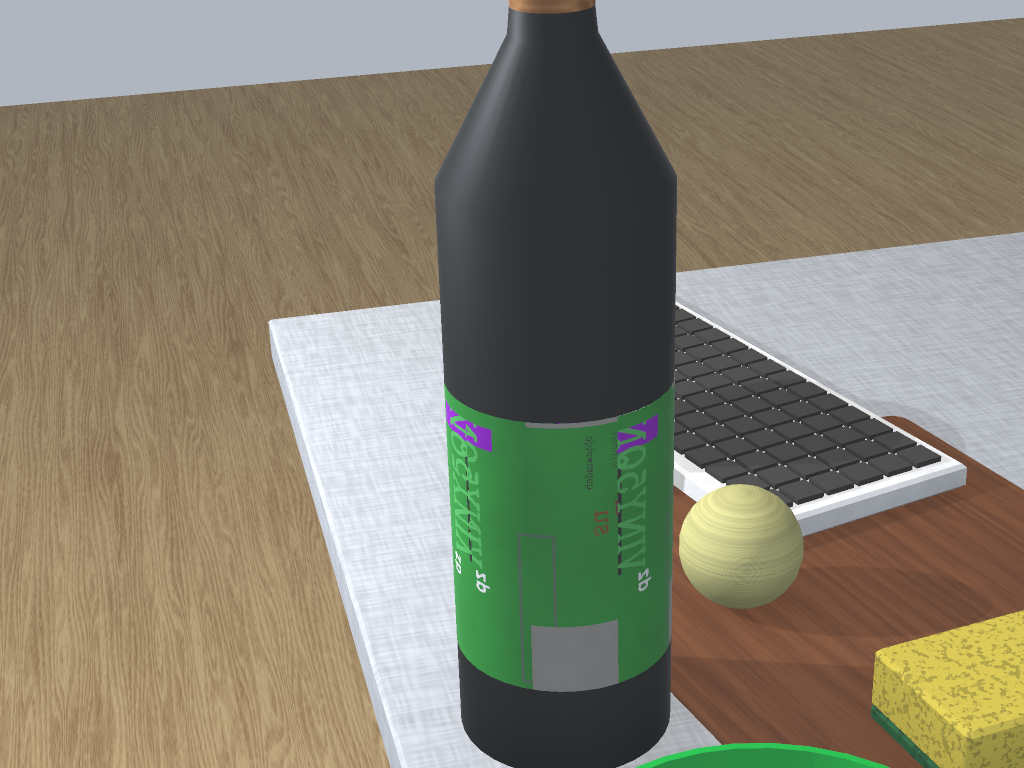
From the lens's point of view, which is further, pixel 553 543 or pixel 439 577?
pixel 439 577

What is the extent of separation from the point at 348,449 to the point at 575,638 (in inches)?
12.74

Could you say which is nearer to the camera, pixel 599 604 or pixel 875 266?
pixel 599 604

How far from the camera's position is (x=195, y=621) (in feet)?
7.411

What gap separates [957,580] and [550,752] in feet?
0.784

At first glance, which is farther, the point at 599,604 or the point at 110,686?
the point at 110,686

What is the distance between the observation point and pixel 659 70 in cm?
503.2

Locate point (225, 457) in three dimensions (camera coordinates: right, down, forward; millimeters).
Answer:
(-473, 121, 2714)

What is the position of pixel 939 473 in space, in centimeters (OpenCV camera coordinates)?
(22.0, 4.6, 84.6)

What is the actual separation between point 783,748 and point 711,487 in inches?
10.52

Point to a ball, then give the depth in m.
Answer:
(741, 546), 0.726 m

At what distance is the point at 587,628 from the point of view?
0.624m

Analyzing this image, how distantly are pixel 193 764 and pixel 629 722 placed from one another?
142.4 centimetres

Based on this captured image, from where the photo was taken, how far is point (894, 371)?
3.268 feet

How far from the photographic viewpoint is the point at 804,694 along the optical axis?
0.696 metres

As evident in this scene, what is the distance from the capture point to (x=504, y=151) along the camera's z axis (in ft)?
1.843

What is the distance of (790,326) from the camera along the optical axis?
1.065m

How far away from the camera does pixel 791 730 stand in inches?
26.52
